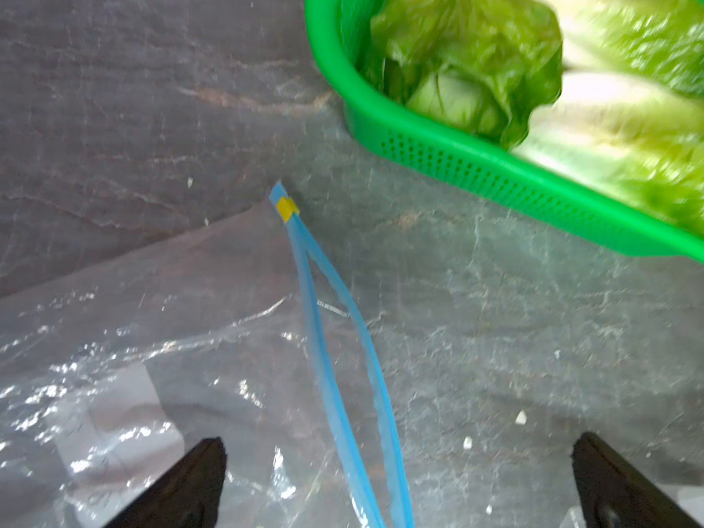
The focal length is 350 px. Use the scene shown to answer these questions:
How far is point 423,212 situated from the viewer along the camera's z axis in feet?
0.927

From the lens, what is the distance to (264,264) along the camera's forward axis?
0.255 m

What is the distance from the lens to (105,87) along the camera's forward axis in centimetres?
26.2

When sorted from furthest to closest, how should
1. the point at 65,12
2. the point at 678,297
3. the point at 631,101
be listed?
the point at 678,297
the point at 65,12
the point at 631,101

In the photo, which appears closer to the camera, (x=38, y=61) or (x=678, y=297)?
(x=38, y=61)

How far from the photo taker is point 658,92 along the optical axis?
21.8 cm

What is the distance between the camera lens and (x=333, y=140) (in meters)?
0.282

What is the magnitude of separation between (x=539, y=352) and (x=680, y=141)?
0.568 ft

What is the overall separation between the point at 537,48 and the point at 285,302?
0.224m

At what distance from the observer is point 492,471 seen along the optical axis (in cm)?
25.2

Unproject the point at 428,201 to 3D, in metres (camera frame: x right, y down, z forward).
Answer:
(0.065, -0.049, 0.286)

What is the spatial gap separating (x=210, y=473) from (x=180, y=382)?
0.504 feet

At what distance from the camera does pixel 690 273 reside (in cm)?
31.9

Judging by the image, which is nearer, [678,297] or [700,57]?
[700,57]

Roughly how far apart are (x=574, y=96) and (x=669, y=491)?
12.35 inches

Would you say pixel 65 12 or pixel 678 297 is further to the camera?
pixel 678 297

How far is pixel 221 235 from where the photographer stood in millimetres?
254

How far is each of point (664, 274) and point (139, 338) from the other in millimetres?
443

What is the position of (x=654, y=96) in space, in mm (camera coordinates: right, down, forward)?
(211, -110, 217)

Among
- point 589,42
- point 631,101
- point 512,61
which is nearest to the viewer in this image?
point 512,61

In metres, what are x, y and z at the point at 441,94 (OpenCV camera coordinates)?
(0.057, -0.100, 0.214)

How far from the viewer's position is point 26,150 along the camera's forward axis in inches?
9.69

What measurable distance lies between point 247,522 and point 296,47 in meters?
0.317
